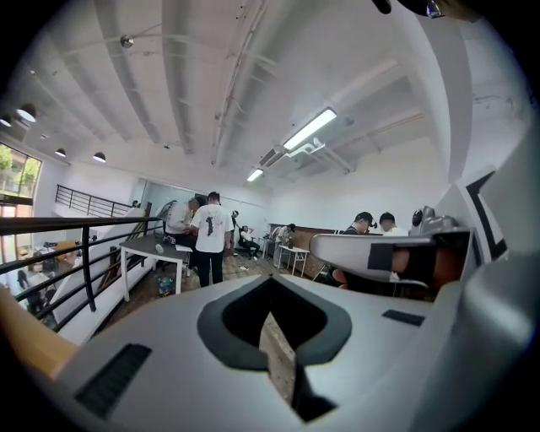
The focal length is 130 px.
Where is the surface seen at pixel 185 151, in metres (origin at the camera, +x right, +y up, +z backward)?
(-3.170, 2.364, -4.018)

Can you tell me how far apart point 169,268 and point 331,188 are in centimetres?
427.1

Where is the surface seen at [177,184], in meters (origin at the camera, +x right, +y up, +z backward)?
(-3.583, 1.157, -4.296)

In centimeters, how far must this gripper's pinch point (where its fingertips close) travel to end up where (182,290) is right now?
238.5

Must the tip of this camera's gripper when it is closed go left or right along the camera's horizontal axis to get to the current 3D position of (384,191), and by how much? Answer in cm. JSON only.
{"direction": "right", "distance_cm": 217.4}

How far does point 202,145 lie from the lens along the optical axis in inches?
154.41

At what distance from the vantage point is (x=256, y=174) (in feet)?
13.73

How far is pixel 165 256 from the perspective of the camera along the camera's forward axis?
1.15m

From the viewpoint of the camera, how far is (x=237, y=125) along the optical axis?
275.4 centimetres

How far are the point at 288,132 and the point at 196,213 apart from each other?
262.7 cm

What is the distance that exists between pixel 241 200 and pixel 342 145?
14.069ft

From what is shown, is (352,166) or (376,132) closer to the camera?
(376,132)

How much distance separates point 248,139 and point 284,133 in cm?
109.2

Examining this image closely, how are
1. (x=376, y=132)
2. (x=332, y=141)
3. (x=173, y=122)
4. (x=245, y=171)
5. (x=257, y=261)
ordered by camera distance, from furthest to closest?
(x=245, y=171)
(x=257, y=261)
(x=173, y=122)
(x=332, y=141)
(x=376, y=132)

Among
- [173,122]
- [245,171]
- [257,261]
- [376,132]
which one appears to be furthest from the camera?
[245,171]

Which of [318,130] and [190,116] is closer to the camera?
[318,130]

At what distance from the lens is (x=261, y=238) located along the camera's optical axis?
524.9cm

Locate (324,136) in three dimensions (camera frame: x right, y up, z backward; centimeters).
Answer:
(117.4, 165.2, -233.4)

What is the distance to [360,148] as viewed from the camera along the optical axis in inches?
89.11

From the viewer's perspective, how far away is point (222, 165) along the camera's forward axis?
510.6 centimetres

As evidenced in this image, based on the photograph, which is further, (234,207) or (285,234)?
(234,207)

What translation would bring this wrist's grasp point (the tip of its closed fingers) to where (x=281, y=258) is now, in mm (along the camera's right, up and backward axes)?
(419, -1508, -4156)

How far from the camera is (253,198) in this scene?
18.628 feet

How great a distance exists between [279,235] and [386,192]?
298.0 centimetres

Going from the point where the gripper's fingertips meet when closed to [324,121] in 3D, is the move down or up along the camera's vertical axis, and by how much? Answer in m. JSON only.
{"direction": "up", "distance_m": 1.441}

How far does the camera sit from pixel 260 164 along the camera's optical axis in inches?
130.67

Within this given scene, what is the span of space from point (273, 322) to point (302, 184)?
392.7 centimetres
